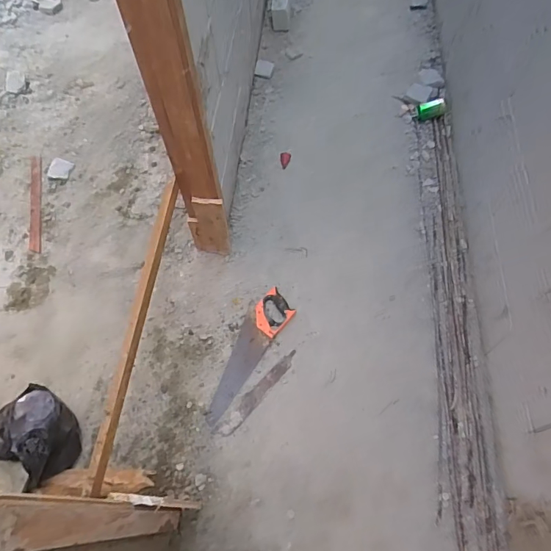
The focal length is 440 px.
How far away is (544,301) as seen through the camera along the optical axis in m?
0.96

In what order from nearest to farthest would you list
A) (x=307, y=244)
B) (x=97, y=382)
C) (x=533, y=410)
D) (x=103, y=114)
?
(x=533, y=410), (x=97, y=382), (x=307, y=244), (x=103, y=114)

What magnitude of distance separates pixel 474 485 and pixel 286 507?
0.49m

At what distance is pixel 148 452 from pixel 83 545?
2.112ft

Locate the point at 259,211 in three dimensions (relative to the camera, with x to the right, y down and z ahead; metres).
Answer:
(-0.057, -0.233, 1.578)

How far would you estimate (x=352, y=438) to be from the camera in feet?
3.83

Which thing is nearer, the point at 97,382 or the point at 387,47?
the point at 97,382

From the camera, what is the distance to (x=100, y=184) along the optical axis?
65.88 inches

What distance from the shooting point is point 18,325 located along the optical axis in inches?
54.98

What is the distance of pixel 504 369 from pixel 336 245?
0.64m

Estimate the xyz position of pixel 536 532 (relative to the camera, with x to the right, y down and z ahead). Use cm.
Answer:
(56.1, 55.2, 93.6)

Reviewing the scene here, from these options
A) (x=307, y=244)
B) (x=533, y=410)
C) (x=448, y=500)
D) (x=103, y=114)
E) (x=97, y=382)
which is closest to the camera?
(x=533, y=410)

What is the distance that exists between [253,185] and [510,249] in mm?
901

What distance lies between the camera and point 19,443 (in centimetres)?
109.4

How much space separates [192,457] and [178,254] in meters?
0.66

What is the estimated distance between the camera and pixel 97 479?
2.795ft

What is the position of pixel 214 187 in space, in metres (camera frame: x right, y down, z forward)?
(-0.170, -0.243, 1.204)

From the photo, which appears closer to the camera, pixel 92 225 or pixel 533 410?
pixel 533 410

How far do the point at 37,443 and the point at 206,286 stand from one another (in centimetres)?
63.7

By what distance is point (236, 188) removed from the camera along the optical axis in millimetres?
1622

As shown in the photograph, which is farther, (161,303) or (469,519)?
(161,303)

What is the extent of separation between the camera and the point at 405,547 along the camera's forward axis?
40.40 inches

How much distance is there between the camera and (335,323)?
133.6 cm
